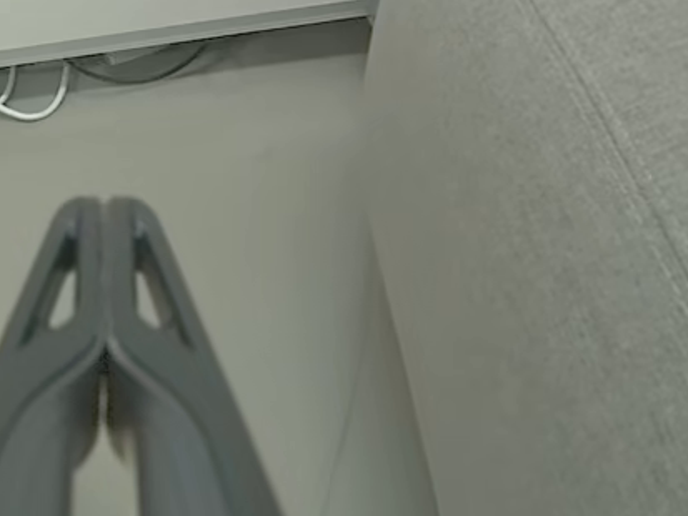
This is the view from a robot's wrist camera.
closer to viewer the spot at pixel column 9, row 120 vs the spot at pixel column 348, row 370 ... the spot at pixel column 348, row 370
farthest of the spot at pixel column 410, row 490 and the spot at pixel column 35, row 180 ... the spot at pixel column 35, row 180
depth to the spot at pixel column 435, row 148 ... 0.409 meters
